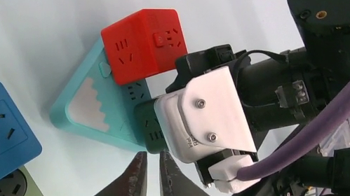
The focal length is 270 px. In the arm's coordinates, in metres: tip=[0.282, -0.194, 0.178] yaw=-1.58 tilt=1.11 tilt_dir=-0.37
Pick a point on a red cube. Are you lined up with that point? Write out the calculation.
Red cube: pixel (143, 46)
Spot straight below the gripper: (59, 158)
Gap right in the image ≈ 0.044 m
Gap up in the image ≈ 0.100 m
Image right, in the arm's axes = (cos(yaw), sin(yaw)) = (cos(-1.58), sin(-1.58)) = (-0.009, -1.000)
Image up, in the arm's axes = (-sin(yaw), cos(yaw)) = (1.000, -0.009)
Move = gap right · image right + gap up · image up = 0.044 · (-0.009, -1.000) + 0.100 · (1.000, -0.009) = (0.100, -0.045) m
New position = tip + move = (0.282, -0.194) + (0.100, -0.045) = (0.382, -0.239) m
Length of the move = √(0.100² + (-0.045)²) = 0.110 m
Lined up (within 0.02 m)? 0.110 ≥ 0.02, so no
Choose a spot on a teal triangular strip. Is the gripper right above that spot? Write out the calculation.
Teal triangular strip: pixel (93, 113)
Spot straight below the gripper: (59, 158)
Gap right in the image ≈ 0.022 m
Gap up in the image ≈ 0.045 m
Image right, in the arm's axes = (cos(yaw), sin(yaw)) = (cos(-1.58), sin(-1.58)) = (-0.009, -1.000)
Image up, in the arm's axes = (-sin(yaw), cos(yaw)) = (1.000, -0.009)
Move = gap right · image right + gap up · image up = 0.022 · (-0.009, -1.000) + 0.045 · (1.000, -0.009) = (0.045, -0.022) m
New position = tip + move = (0.282, -0.194) + (0.045, -0.022) = (0.327, -0.216) m
Length of the move = √(0.045² + (-0.022)²) = 0.050 m
Lined up (within 0.02 m)? 0.050 ≥ 0.02, so no
